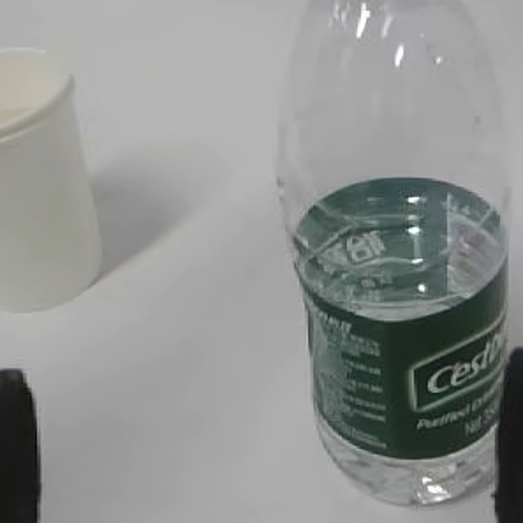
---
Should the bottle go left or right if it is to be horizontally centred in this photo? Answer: left
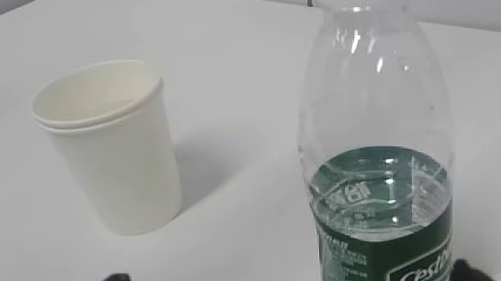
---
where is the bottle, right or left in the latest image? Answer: right
